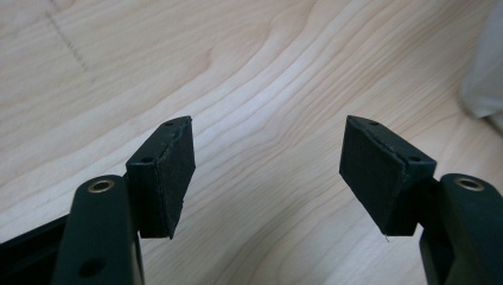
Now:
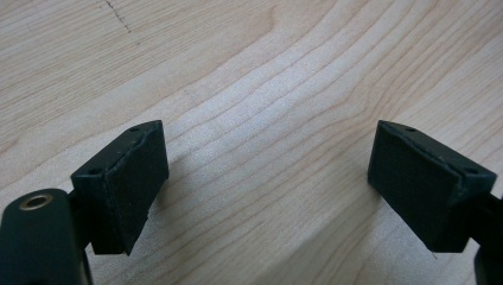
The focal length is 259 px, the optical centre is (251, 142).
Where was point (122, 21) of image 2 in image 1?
[80, 61]
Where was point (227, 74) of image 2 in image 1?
[167, 107]
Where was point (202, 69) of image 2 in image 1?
[146, 103]
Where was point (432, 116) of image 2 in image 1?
[328, 141]
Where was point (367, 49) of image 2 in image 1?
[284, 85]
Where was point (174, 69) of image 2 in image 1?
[123, 103]
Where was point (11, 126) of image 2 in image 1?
out of view
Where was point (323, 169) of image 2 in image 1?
[238, 184]
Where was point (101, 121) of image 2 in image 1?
[58, 148]
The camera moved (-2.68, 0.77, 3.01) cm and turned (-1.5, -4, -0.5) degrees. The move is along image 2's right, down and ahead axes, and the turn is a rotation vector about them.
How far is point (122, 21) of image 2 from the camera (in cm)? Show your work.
Same point in image 1: (80, 61)
Lens distortion: small
With the camera's turn undone = (80, 61) rotated by (1.5, 4, 0.5) degrees = (104, 56)
Shift in y = 56 - 21 = 35 px
Pixels from centre = 56 - 142 = -86 px
Depth = (focal length · move down - pixels from centre · move ahead) / shift = (259 · 0.77 - (-86) · 3.01) / 35 = (199.43 - (-258.86)) / 35 = 458.29 / 35 = 13.1 cm
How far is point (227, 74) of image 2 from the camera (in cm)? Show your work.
Same point in image 1: (167, 107)
Lens distortion: small
With the camera's turn undone = (167, 107) rotated by (1.5, 4, 0.5) degrees = (187, 100)
Shift in x = 187 - 227 = -40 px
Pixels from centre = 187 - 251 = -64 px
Depth = (focal length · move right - pixels from centre · move ahead) / shift = (259 · (-2.68) - (-64) · 3.01) / (-40) = (-694.12 - (-192.64)) / (-40) = -501.48 / (-40) = 12.5 cm
